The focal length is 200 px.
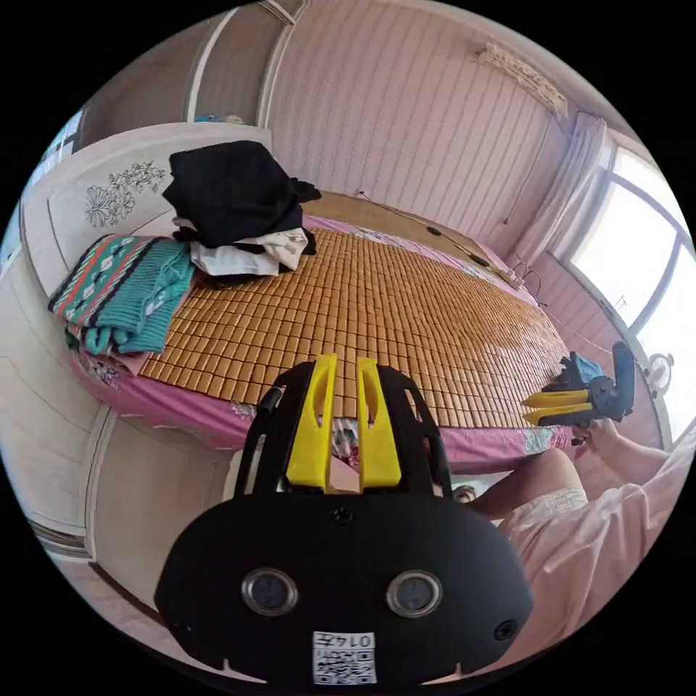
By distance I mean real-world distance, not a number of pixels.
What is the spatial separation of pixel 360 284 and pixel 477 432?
20.89 inches

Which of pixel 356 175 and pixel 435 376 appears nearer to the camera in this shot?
pixel 435 376

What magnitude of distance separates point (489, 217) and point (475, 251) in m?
0.623

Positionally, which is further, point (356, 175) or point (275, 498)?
point (356, 175)

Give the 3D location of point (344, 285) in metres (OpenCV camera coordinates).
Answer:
(-0.019, -0.212, 0.598)

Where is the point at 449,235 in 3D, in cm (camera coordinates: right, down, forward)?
(85.5, -104.2, 147.1)

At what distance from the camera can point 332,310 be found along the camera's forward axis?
20.22 inches

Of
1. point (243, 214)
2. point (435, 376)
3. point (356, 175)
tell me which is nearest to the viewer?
point (243, 214)

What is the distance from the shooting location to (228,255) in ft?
1.295

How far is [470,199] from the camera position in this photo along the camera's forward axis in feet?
4.552

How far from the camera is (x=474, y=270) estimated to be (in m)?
1.069

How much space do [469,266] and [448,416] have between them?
110.6 centimetres

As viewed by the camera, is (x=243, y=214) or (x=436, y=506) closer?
(x=436, y=506)

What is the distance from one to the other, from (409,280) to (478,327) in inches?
12.28

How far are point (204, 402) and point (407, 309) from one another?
0.575 m

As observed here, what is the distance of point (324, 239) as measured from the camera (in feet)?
2.566

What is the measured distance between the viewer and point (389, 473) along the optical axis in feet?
0.205

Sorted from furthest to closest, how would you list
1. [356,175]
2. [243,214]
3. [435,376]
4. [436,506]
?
1. [356,175]
2. [435,376]
3. [243,214]
4. [436,506]

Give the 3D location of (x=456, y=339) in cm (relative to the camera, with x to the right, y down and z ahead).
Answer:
(32.4, -4.8, 57.6)

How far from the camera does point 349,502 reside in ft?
0.162

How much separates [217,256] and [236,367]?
26.5 cm

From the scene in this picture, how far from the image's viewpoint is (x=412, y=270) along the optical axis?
0.795 meters

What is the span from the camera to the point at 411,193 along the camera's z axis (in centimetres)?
145.7
